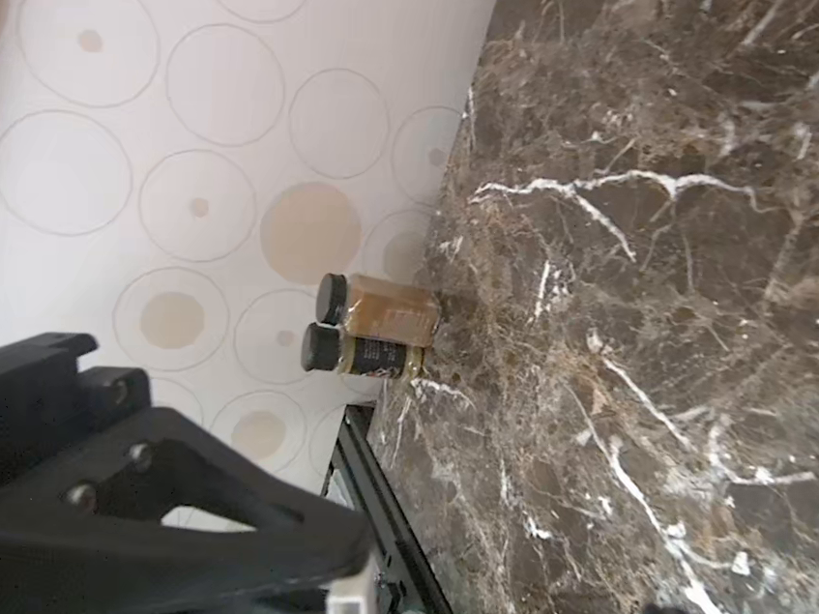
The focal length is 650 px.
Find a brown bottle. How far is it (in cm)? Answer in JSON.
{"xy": [377, 308], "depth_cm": 57.7}
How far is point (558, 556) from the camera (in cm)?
40.6
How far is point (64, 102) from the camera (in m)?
0.56
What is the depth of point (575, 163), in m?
0.47
